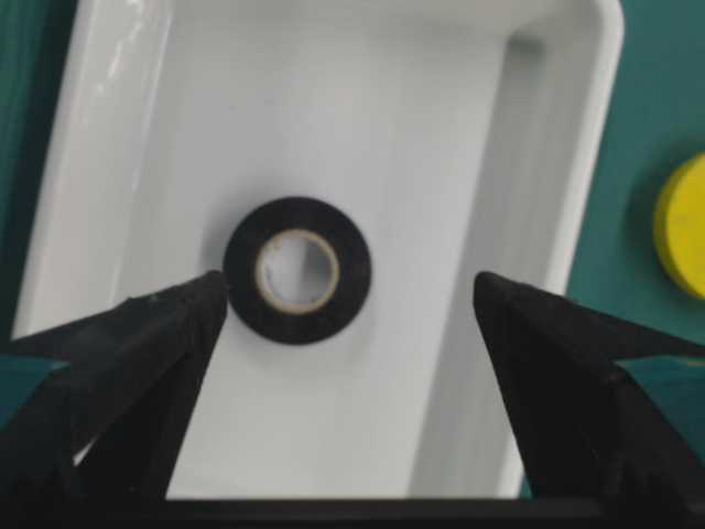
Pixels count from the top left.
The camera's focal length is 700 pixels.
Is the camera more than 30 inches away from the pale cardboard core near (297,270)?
Nope.
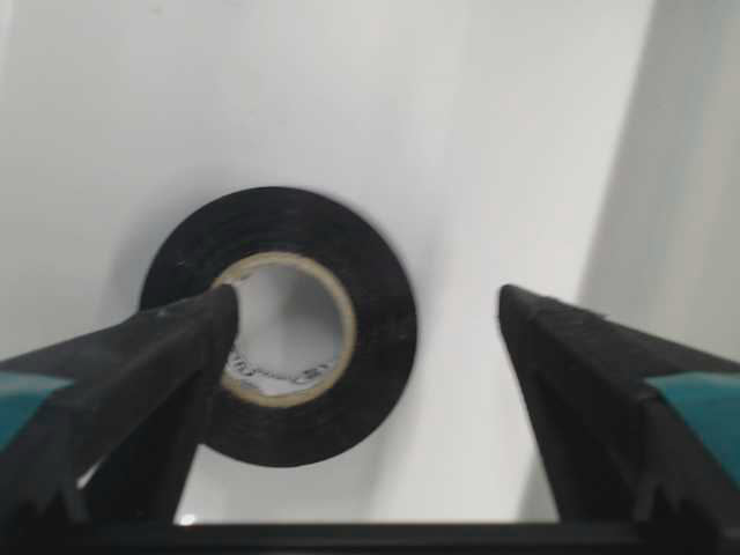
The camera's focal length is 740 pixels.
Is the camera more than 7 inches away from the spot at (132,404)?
Nope.
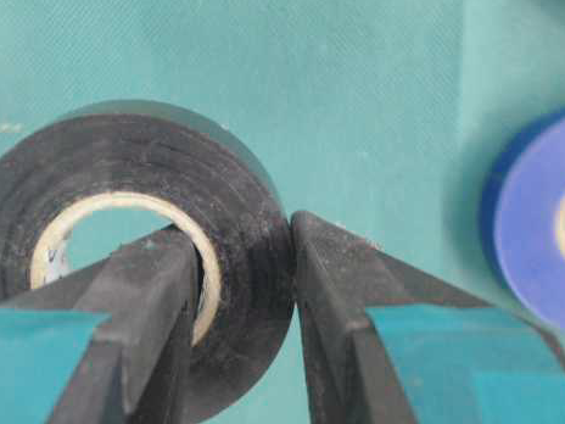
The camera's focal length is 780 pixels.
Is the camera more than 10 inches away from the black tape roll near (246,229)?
Nope.
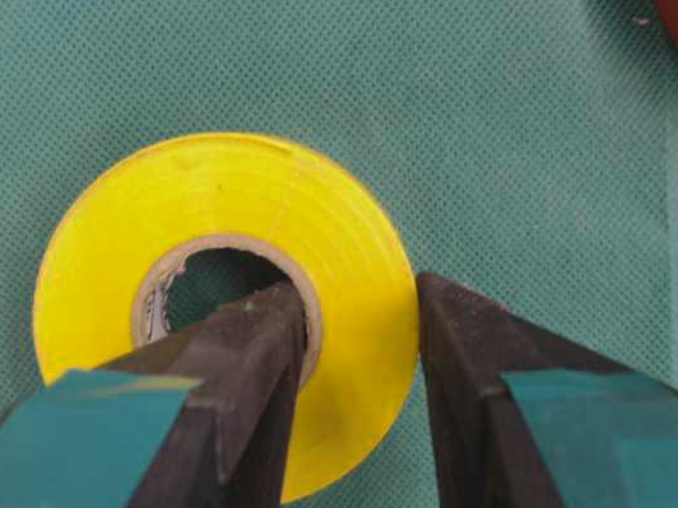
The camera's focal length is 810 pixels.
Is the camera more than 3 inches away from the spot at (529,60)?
Yep.
